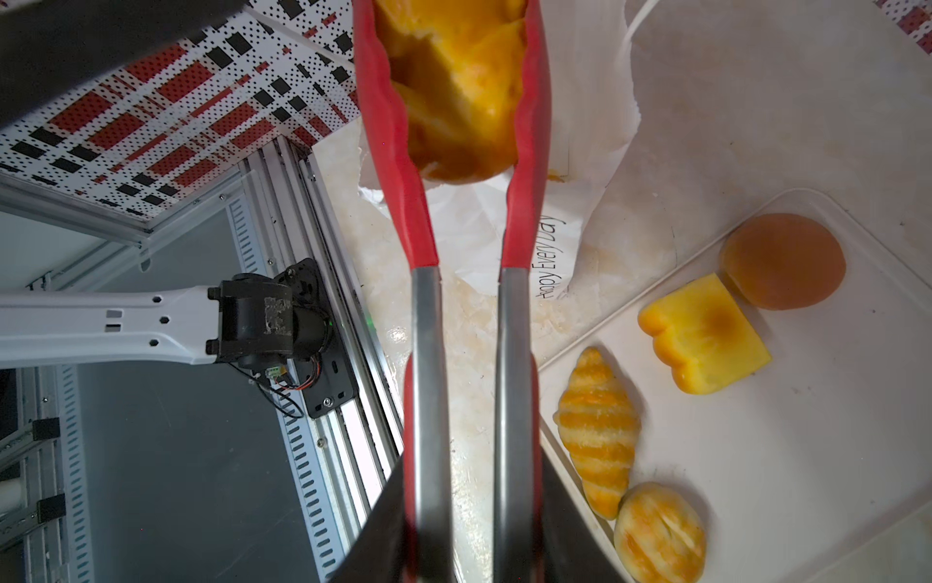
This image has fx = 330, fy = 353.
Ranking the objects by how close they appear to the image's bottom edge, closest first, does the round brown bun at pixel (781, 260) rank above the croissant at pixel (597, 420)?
no
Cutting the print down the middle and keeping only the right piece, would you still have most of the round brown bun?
yes
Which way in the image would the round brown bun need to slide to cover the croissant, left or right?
left
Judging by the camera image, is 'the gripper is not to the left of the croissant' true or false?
false
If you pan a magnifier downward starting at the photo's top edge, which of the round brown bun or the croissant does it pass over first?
the round brown bun
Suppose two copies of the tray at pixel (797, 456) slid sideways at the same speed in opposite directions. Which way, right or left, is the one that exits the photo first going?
right
